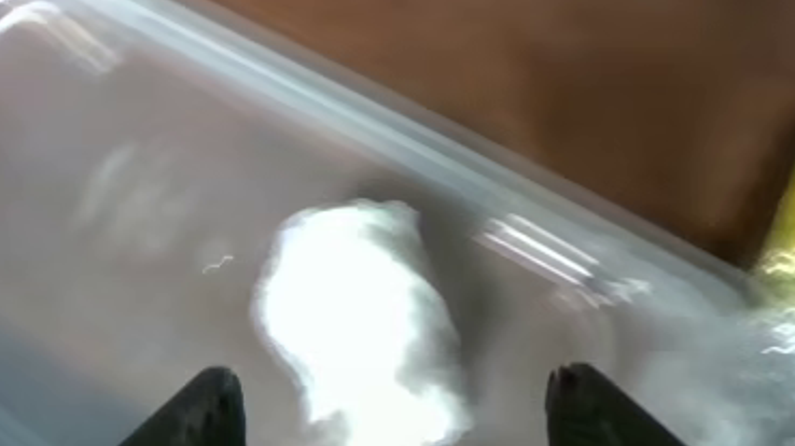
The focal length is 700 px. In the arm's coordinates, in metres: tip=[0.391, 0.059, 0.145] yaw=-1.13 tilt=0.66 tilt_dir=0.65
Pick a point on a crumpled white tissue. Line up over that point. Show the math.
Crumpled white tissue: pixel (363, 332)
Where the gripper would land: (458, 336)
Gap right in the picture ~ -0.027 m
Gap up in the picture ~ 0.002 m
Picture right, in the arm's axes = (cos(yaw), sin(yaw)) = (cos(-1.13), sin(-1.13)) = (0.427, -0.904)
Picture up, in the arm's axes = (-sin(yaw), cos(yaw)) = (0.904, 0.427)
Move = gap right * picture right + gap up * picture up = -0.027 * (0.427, -0.904) + 0.002 * (0.904, 0.427) = (-0.010, 0.025) m
New position = tip + move = (0.391, 0.059) + (-0.010, 0.025) = (0.381, 0.084) m
Length of the move = sqrt((-0.010)**2 + 0.025**2) = 0.027 m
Already lined up (within 0.02 m)? 0.027 >= 0.02, so no
